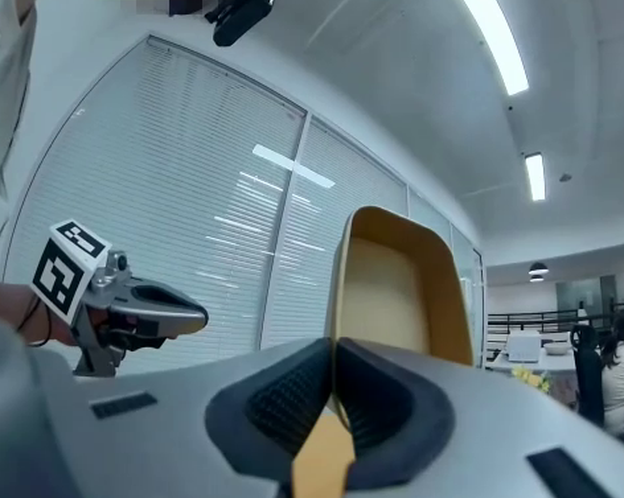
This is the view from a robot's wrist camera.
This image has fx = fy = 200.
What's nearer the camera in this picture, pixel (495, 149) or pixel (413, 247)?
pixel (413, 247)
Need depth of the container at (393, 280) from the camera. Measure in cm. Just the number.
16.9
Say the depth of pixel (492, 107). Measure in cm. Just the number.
158.9
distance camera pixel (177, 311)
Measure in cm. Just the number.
19.1
